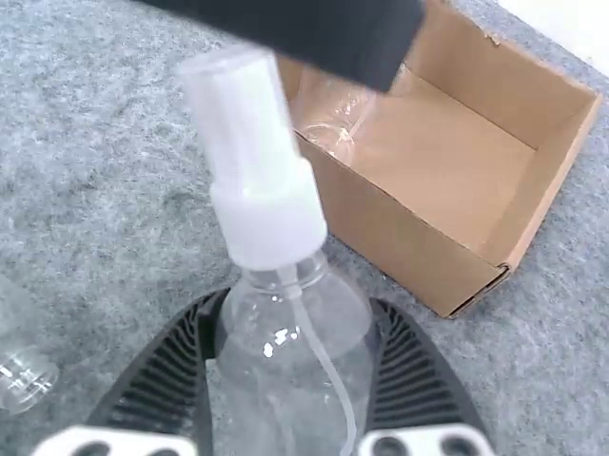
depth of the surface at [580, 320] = 0.233 m
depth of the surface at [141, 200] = 0.215 m
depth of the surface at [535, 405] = 0.204 m
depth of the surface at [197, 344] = 0.107 m
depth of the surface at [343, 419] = 0.120 m
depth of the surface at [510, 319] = 0.225 m
